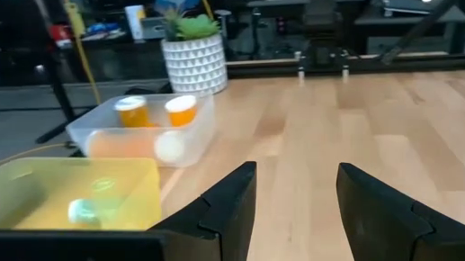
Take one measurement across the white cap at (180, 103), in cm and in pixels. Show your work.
Actual size ~ 4.8 cm
Endpoints: (164, 107), (196, 100)
Size in pixels = sqrt((196 - 164)**2 + (107 - 100)**2) = 33 px
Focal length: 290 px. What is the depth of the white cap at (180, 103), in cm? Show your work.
Distance = focal length * actual size / size in pixels = 290 * 4.8 / 33 = 42.2 cm
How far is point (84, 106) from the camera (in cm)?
277.0
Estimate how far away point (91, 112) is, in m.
0.44
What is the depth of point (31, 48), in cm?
203.8
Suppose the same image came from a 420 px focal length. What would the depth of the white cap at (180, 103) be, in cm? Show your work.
Distance = focal length * actual size / size in pixels = 420 * 4.8 / 33 = 61.1 cm
